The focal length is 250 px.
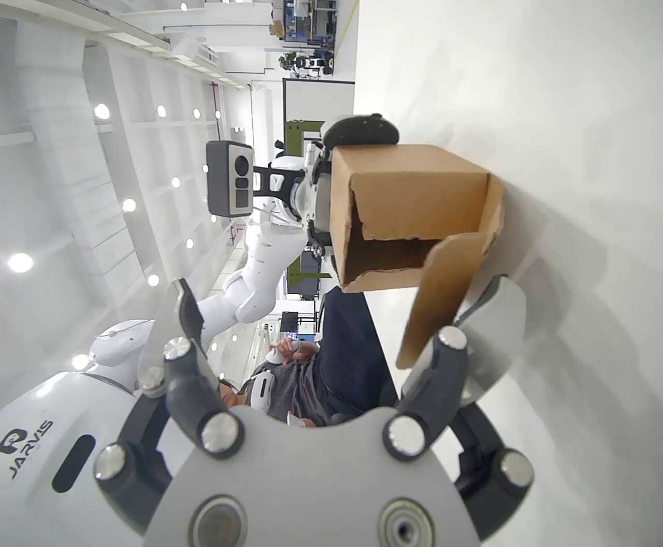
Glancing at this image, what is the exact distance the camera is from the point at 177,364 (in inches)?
2.90

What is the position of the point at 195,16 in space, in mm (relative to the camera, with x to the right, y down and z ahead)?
(-2503, -4892, 4536)

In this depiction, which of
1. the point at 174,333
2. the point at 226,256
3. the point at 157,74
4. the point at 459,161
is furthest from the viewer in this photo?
the point at 226,256

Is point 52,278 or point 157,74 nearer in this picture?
point 52,278

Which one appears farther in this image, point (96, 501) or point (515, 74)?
point (96, 501)

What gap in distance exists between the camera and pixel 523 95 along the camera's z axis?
0.335 ft

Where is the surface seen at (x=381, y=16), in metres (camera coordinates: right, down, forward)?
(0.079, -0.318, 0.298)

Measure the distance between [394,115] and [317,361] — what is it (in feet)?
2.86

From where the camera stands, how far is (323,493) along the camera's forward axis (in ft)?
0.16

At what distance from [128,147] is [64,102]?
43.93 inches

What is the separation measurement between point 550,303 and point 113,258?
19.024 feet

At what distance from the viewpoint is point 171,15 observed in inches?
176.83

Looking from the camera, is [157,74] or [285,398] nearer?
[285,398]

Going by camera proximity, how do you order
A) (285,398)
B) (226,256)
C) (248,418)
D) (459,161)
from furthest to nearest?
(226,256) → (285,398) → (459,161) → (248,418)

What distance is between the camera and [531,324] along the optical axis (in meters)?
0.10

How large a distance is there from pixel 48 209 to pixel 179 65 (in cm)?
430.1

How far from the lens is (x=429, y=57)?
0.19 m

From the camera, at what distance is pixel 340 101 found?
150.0 cm

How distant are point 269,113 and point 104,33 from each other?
3.70 meters

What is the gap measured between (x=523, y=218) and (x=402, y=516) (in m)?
0.12

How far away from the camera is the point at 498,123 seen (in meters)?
0.12

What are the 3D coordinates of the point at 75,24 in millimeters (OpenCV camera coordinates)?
(-3568, -3469, 3069)

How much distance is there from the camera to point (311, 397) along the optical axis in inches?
34.56
